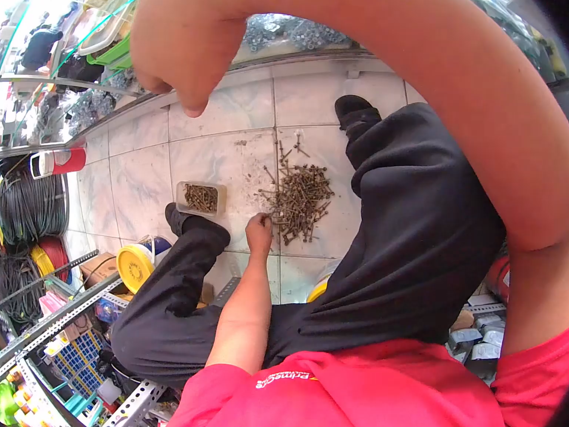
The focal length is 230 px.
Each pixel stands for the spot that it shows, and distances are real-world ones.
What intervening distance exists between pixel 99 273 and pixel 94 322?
26.7 centimetres

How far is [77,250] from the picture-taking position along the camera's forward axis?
1.052 m

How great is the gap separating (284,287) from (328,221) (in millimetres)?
280

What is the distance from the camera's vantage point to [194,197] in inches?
27.93

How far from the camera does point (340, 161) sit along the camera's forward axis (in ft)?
2.056

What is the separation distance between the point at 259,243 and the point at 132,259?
0.498 metres

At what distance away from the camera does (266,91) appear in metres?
0.623

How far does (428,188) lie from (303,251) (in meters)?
0.580

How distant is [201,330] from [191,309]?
8.3 cm

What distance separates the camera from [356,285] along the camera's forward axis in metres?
0.253

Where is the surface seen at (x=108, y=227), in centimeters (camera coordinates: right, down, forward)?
(-90.5, 6.6, 91.2)

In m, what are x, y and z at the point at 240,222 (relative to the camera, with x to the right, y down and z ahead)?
(-0.144, 0.028, 0.733)

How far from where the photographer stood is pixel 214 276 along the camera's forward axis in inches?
33.59

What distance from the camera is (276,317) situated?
0.448m

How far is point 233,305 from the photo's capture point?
38.2 cm

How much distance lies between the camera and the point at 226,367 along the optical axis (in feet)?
0.796

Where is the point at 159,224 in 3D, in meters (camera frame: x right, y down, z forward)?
(-0.501, 0.041, 0.814)

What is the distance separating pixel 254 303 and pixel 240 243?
1.262ft
